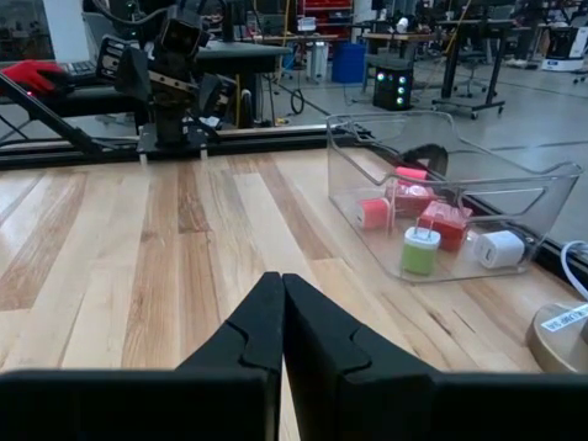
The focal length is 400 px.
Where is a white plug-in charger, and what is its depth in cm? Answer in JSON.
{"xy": [499, 248], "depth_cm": 38.1}
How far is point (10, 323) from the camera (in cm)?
33.9
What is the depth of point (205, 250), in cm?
44.0
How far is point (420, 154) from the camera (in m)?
0.63
